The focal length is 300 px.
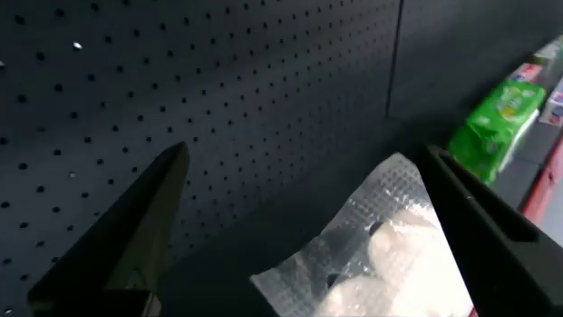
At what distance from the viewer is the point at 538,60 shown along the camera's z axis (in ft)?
2.50

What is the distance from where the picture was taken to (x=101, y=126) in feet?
0.91

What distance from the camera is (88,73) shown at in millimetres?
257

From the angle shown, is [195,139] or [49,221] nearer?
[49,221]

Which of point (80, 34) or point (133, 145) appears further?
point (133, 145)

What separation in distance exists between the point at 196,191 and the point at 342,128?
0.958 feet

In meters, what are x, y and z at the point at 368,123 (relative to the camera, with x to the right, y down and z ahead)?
(0.176, -0.070, 0.601)

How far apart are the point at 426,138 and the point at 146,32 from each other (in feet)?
1.72

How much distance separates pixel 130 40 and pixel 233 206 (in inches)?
9.73

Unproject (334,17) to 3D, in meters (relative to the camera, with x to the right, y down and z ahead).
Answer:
(0.076, -0.204, 0.432)

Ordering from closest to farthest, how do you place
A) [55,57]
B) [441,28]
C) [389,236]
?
1. [389,236]
2. [55,57]
3. [441,28]

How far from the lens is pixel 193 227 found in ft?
1.29

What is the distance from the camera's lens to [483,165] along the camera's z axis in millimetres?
433

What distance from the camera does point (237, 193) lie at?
42.4 cm

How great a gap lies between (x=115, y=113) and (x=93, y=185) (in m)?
0.08

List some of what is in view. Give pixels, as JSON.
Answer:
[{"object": "shelved tissue pack", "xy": [390, 259]}]

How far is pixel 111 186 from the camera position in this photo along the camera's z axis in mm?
305

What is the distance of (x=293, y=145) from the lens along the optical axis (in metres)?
0.47
